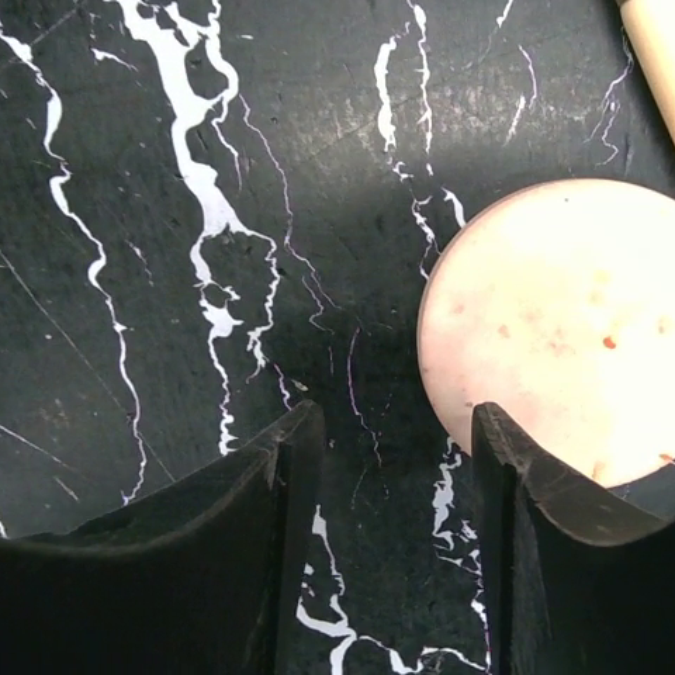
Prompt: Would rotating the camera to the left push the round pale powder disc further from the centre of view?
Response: yes

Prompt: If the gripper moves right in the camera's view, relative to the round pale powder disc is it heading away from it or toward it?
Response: toward it

